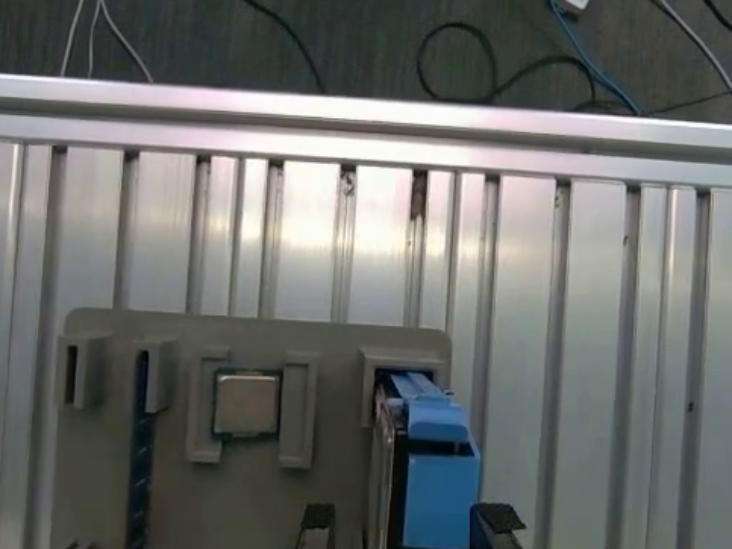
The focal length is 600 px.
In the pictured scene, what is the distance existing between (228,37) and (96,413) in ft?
3.44

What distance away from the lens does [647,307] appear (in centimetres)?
33.3

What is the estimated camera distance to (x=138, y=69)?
119.9 cm

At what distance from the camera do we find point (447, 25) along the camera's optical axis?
1209 mm

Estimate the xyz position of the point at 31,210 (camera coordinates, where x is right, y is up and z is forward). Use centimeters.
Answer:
(-18.5, 3.5, 33.1)

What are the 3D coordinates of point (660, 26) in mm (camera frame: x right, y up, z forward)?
(591, 498, 1217)

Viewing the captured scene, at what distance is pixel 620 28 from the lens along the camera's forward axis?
121.4 centimetres

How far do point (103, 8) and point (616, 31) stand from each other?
102.3cm

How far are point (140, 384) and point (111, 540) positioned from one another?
3.58 inches

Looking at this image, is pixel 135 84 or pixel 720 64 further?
pixel 720 64

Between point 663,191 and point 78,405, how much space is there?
0.33m

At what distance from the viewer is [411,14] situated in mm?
1209

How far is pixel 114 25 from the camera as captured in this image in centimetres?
120.5

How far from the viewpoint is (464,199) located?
0.34 m

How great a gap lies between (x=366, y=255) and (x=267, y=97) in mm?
103

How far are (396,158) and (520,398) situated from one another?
5.85 inches

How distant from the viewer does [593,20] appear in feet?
3.98

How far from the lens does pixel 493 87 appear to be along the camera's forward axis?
1204 millimetres

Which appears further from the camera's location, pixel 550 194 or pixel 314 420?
pixel 550 194

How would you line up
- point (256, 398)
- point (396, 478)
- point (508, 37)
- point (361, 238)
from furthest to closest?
point (508, 37) → point (361, 238) → point (256, 398) → point (396, 478)

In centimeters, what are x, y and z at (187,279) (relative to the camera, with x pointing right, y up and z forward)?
(-9.8, -0.3, 33.0)

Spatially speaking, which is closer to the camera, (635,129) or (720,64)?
(635,129)

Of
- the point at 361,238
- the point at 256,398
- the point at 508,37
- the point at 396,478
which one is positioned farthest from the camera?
the point at 508,37
